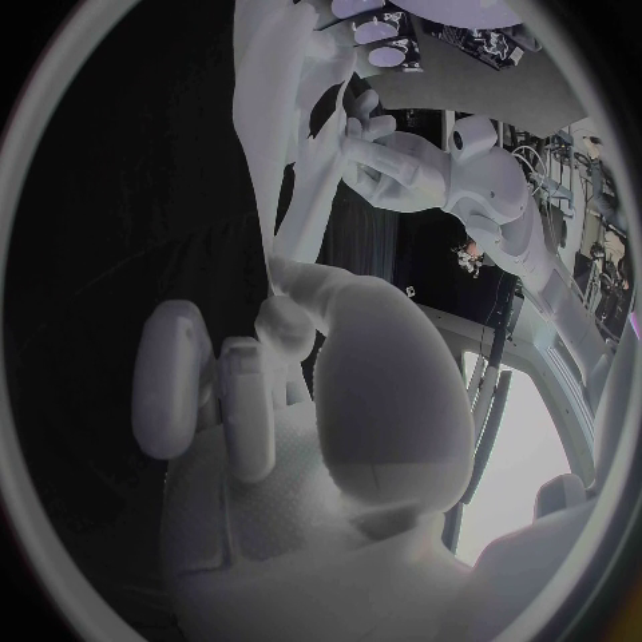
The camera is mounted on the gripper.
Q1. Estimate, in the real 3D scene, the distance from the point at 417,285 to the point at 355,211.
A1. Roughly 2.118 metres.

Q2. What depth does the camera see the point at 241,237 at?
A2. Estimated at 0.515 metres.

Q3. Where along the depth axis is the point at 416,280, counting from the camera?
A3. It's roughly 2.666 metres from the lens.

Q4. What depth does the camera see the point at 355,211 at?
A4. It's about 1.130 metres away.

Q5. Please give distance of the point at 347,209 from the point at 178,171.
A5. It's about 0.939 metres.

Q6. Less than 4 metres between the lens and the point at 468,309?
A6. Yep

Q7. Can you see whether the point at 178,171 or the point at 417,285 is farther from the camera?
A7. The point at 417,285 lies farther out.

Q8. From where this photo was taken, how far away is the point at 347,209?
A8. I'd estimate 1.035 metres.

